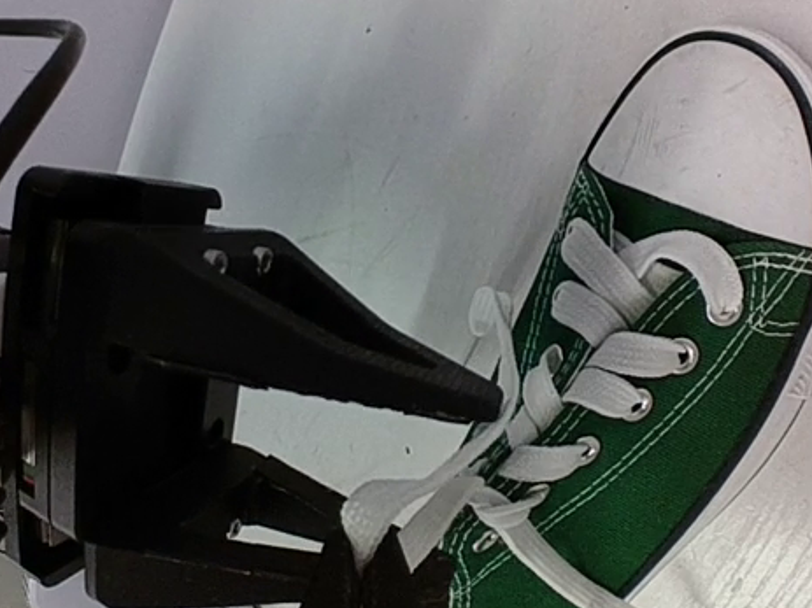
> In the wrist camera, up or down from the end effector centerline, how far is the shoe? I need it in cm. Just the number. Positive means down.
-0.6
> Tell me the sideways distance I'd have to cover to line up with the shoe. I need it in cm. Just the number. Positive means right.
+7.5
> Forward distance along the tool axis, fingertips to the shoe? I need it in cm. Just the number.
5.2
